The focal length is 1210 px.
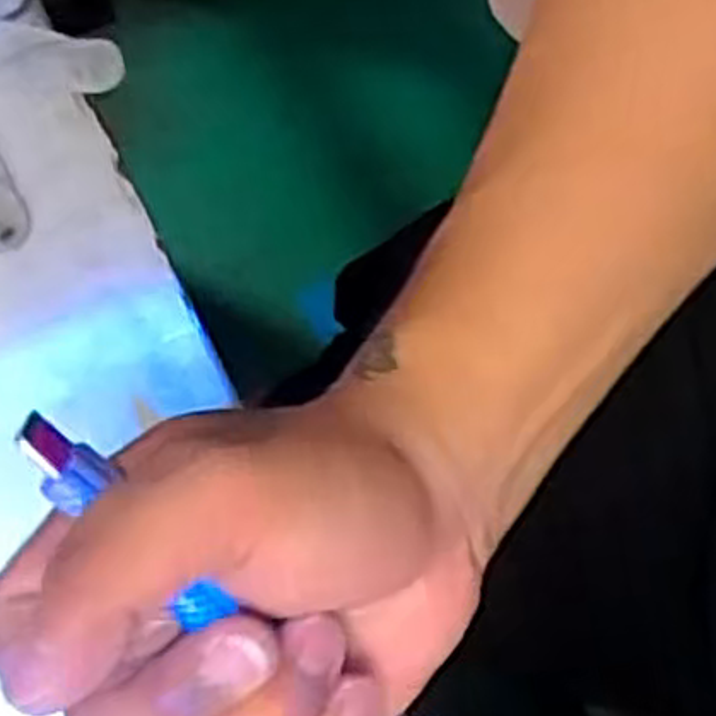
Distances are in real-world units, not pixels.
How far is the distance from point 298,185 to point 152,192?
152 millimetres

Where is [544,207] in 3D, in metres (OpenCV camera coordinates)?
(0.048, -0.038, 0.317)

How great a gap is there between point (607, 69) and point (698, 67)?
23 millimetres

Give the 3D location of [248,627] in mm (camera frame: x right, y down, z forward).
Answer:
(-24, 59, 261)

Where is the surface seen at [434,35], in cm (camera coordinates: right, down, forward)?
(8.4, -35.4, 137.2)

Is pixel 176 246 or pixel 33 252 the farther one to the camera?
pixel 176 246

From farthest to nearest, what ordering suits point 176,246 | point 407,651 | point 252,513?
point 176,246 > point 407,651 > point 252,513

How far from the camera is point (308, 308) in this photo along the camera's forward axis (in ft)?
4.206

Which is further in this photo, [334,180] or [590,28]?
[334,180]

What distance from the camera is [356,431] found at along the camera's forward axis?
284 mm

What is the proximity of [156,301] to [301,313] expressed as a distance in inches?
33.07

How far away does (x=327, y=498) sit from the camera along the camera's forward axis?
27.0 centimetres

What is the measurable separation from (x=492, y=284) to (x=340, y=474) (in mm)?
74

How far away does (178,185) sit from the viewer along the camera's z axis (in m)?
1.275

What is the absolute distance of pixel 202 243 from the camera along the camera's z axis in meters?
1.260

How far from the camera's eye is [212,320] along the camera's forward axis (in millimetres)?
1259

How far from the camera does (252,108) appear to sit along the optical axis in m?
1.316

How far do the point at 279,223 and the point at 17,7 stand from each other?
31.85 inches

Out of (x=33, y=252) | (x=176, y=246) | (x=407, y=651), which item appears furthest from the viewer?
(x=176, y=246)

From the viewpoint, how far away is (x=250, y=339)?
126.3cm

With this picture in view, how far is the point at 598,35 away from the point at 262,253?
951 millimetres

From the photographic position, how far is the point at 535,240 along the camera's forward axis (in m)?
0.317

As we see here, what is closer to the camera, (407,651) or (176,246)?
(407,651)
